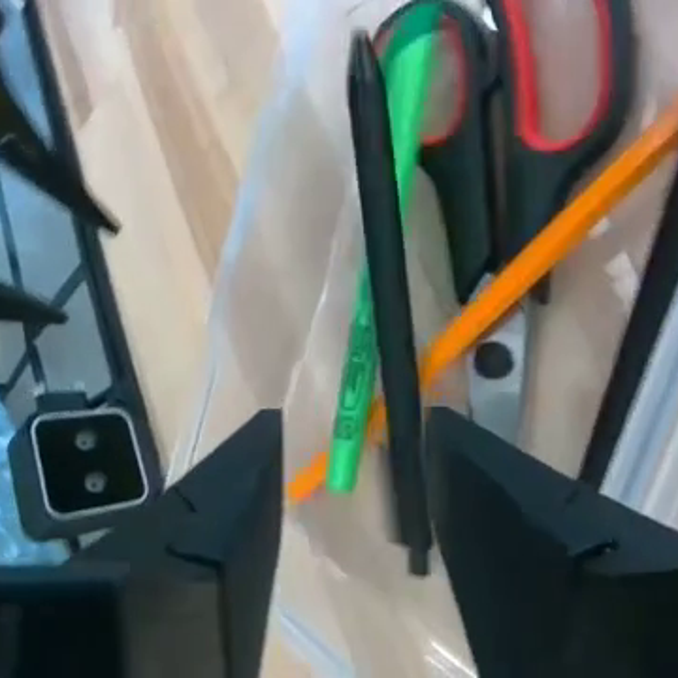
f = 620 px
Scanning the image like a line of Arabic text, which would you come to first, the orange pencil at pixel x=663, y=134 or the black pen at pixel x=368, y=87?
=> the orange pencil
Listing them right to left as the camera sees them, which should I name first, the black pen at pixel x=368, y=87 or the orange pencil at pixel x=663, y=134?
=> the orange pencil
